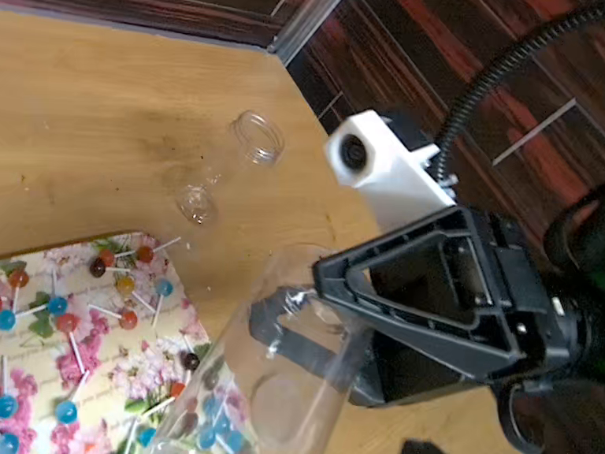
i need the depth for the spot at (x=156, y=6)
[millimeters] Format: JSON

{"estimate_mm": 683}

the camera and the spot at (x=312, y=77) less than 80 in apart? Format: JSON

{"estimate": true}

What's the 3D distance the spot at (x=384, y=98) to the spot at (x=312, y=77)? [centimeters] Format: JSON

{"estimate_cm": 13.4}

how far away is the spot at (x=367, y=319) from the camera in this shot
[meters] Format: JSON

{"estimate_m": 0.232}

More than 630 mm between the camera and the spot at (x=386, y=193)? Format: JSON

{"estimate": false}

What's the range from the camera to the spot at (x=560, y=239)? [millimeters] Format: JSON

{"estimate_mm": 298}

